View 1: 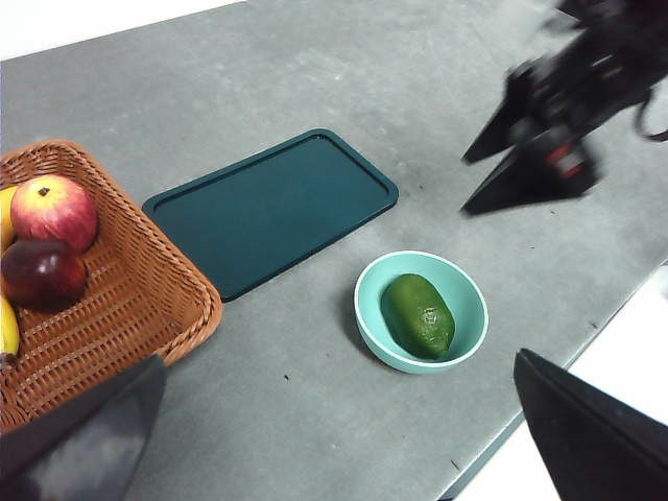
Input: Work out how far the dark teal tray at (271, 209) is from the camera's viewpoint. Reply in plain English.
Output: Roughly 53.9 centimetres from the viewpoint.
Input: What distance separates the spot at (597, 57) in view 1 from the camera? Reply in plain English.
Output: 32.5 centimetres or so.
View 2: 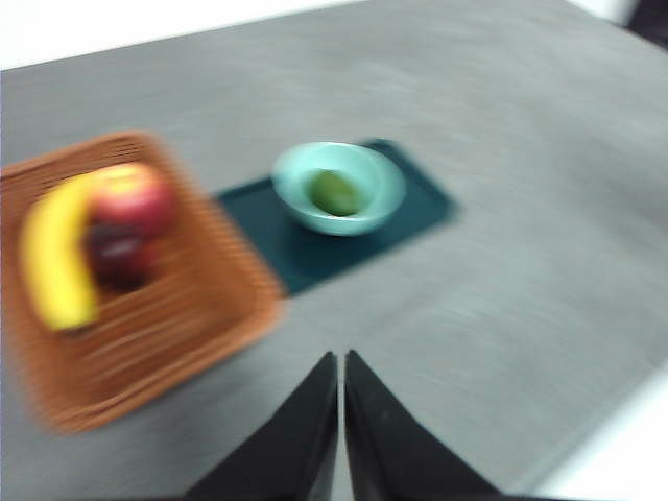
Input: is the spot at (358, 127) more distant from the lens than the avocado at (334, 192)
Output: yes
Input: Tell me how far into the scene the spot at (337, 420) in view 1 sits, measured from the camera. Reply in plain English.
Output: The depth is 40.2 centimetres.
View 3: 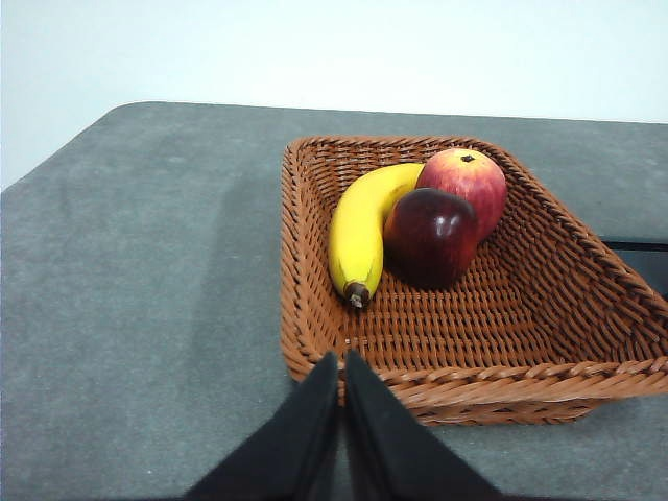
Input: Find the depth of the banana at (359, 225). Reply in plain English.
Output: 31.9 centimetres, roughly.
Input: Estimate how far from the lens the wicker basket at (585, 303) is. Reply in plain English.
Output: Its depth is about 27.6 centimetres.
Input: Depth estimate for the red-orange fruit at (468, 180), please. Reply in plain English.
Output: I'd say 33.7 centimetres.
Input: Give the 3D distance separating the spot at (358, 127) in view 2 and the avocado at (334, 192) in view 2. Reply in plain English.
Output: My estimate is 19.5 centimetres.
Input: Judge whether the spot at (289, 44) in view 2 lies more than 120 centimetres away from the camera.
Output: no
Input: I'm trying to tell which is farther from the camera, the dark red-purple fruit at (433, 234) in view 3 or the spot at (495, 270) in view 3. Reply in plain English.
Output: The spot at (495, 270) in view 3, I'd say.
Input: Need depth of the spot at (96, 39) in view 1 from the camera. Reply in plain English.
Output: Its depth is about 71.9 centimetres.
